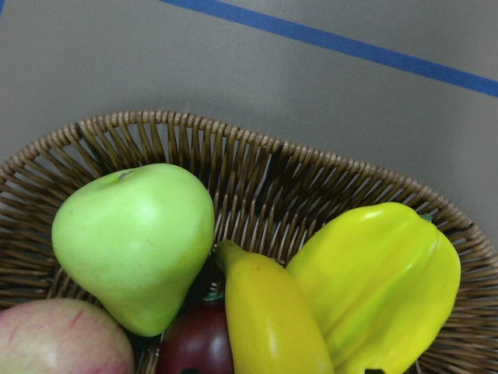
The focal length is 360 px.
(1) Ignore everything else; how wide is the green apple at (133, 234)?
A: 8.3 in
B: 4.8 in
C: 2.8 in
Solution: C
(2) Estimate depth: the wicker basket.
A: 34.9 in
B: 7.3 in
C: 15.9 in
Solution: B
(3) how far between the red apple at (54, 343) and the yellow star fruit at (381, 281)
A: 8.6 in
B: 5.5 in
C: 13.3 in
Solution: B
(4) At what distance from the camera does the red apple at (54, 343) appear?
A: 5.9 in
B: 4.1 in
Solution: A
